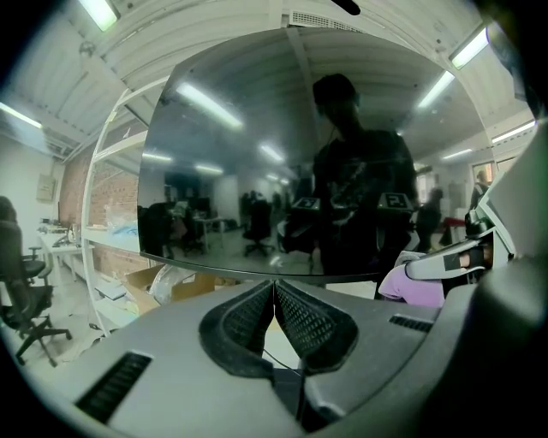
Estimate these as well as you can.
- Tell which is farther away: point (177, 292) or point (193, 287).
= point (193, 287)
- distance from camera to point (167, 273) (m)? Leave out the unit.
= 0.383
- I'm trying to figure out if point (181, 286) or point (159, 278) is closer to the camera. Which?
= point (159, 278)
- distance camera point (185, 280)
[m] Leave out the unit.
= 0.436
